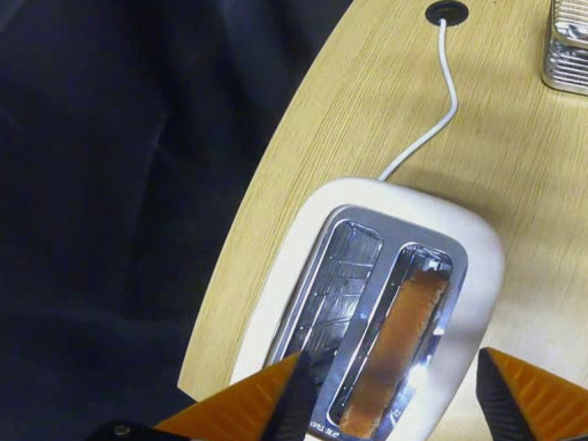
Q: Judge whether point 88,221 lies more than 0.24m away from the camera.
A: Yes
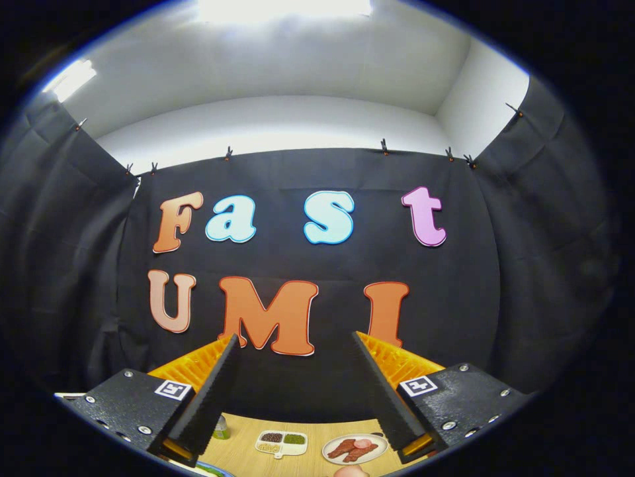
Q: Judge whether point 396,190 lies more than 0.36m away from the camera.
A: Yes
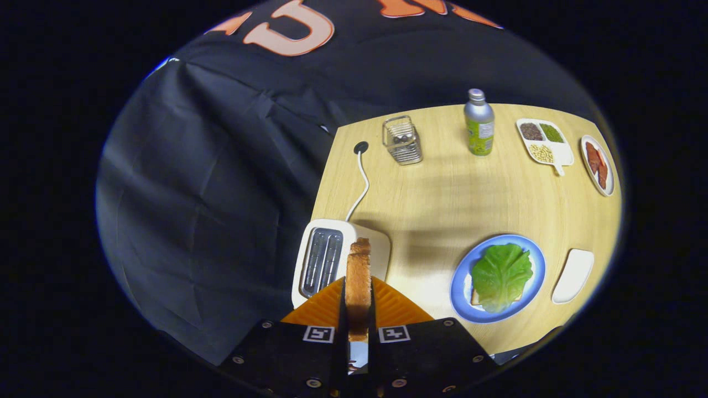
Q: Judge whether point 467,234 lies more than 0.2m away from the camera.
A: Yes
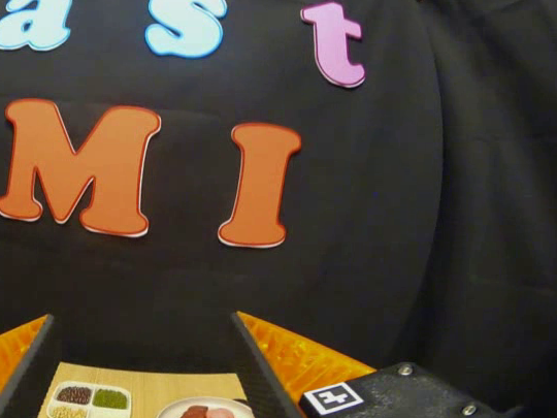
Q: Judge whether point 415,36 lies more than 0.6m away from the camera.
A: Yes
